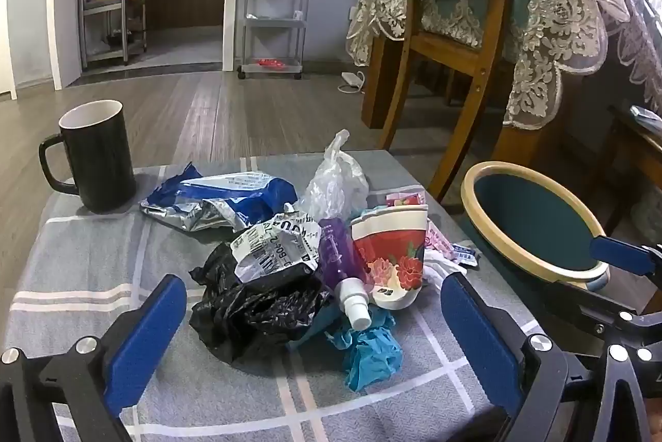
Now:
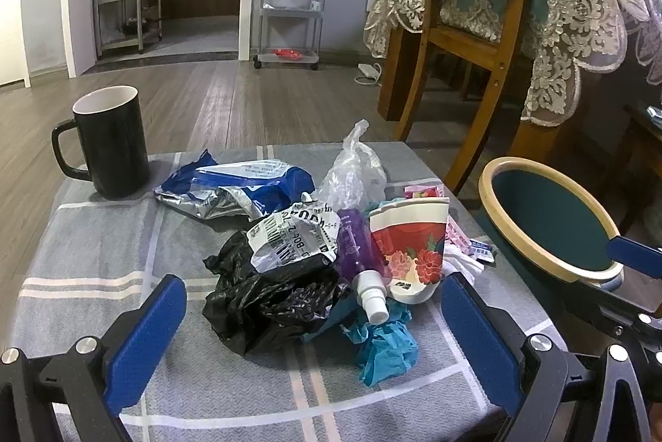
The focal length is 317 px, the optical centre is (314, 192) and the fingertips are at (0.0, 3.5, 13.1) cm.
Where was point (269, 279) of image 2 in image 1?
[252, 289]
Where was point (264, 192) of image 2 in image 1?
[248, 204]
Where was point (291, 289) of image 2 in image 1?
[274, 298]
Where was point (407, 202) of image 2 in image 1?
[388, 210]
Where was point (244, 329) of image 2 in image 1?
[230, 338]
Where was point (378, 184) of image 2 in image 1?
[360, 193]
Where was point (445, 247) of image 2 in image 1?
[427, 253]
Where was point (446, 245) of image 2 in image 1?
[427, 251]
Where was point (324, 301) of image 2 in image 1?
[306, 309]
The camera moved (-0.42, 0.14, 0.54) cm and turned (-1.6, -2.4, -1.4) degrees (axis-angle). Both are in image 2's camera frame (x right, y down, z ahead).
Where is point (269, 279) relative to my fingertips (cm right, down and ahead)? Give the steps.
Match in image 1: (252, 289)
Lens distortion: small
With the camera's turn undone = (252, 289) rotated by (1.6, 2.4, 1.4) degrees = (264, 277)
Shift in x = 264 - 269 = -5 px, too small to triangulate
Estimated depth: about 18.4 cm
Right of the camera: about -2.7 cm
Down from the camera: about 5.2 cm
Offset = (right, down, depth) - fingertips = (-2.7, 5.2, 18.4) - (0.0, 3.5, 13.1) = (-2.7, 1.7, 5.3) cm
Would the fingertips close on that exact spot? no
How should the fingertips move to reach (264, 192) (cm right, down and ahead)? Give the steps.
Match in image 1: (248, 204)
Lens distortion: small
With the camera's turn undone = (248, 204) rotated by (1.6, 2.4, 1.4) degrees = (262, 194)
Shift in x = 262 - 264 = -2 px, too small to triangulate
Estimated depth: about 28.5 cm
Right of the camera = (x - centre x) * depth / focal length = (264 - 314) * 28.5 / 317 = -4.5 cm
Down from the camera = (y - centre y) * depth / focal length = (192 - 192) * 28.5 / 317 = 0.0 cm
Offset = (right, down, depth) - fingertips = (-4.5, 0.0, 28.5) - (0.0, 3.5, 13.1) = (-4.5, -3.5, 15.4) cm
Would the fingertips close on that exact spot? no
